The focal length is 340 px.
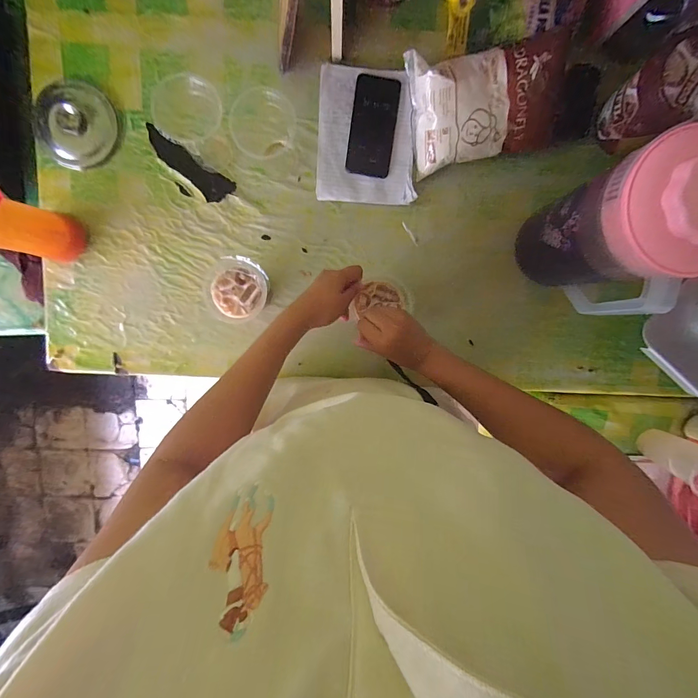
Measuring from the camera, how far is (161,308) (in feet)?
1.981

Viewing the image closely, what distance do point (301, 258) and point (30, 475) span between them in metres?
1.674

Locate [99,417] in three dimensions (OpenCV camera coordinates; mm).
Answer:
(-1012, 276, 1384)

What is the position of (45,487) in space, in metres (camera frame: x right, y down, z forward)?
(-1.290, 0.588, 1.450)

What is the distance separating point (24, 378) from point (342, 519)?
1732 mm

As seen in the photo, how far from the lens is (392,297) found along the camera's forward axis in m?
0.512

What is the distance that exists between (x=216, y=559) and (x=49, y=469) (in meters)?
1.778

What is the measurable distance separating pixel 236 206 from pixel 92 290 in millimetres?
293

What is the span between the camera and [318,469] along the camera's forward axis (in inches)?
9.19

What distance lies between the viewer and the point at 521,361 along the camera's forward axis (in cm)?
63.3

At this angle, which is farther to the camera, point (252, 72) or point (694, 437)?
point (694, 437)

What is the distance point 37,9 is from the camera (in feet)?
1.768

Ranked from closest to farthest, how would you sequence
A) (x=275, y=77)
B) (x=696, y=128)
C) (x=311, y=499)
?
(x=311, y=499)
(x=696, y=128)
(x=275, y=77)

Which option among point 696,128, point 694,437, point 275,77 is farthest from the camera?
point 694,437

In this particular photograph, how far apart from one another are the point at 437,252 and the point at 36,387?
1629 mm

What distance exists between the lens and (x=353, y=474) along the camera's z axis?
0.232 meters

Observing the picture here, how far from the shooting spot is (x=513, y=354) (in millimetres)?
631

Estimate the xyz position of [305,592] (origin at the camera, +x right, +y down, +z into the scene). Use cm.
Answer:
(-2.2, 12.2, 17.1)

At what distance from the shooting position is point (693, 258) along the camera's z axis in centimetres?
36.2

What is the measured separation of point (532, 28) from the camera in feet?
1.678

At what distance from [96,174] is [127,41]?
0.704 ft

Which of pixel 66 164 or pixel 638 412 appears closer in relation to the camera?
pixel 66 164

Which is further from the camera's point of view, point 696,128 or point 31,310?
point 31,310
